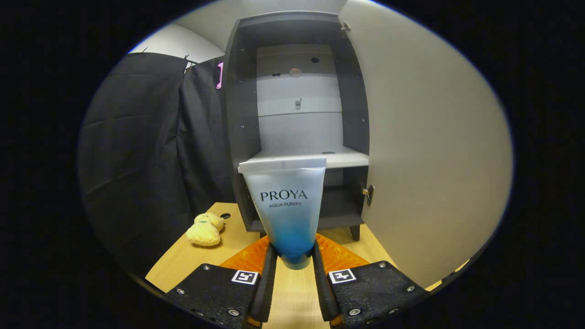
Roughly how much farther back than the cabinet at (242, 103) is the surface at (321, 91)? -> 15.2 cm
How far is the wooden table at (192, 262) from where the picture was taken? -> 31.2 cm
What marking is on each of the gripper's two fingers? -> Each one has a black and white square marker on it.
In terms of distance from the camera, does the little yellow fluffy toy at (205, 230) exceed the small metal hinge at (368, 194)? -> yes
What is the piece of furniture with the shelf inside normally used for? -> Storing things
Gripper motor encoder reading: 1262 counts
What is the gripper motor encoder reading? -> The gripper motor encoder reads 1262 counts.
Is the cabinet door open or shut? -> The cabinet door is wide open.
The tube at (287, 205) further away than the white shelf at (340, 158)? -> no
